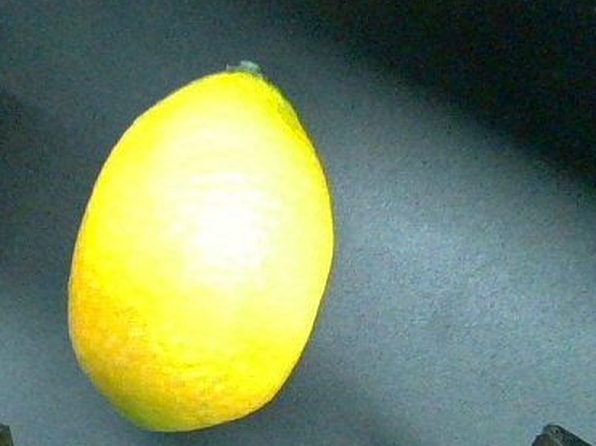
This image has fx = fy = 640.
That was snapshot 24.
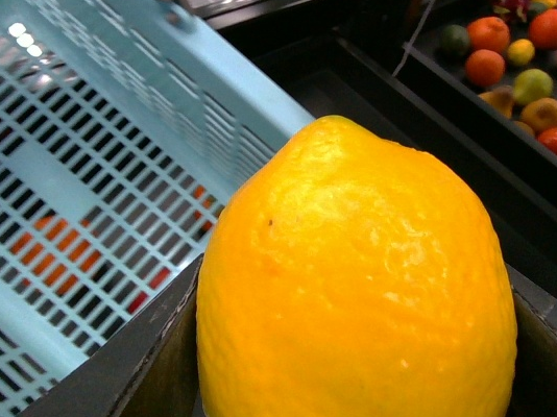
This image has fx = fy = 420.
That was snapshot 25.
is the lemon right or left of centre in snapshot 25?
right
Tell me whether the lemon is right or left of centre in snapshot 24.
left
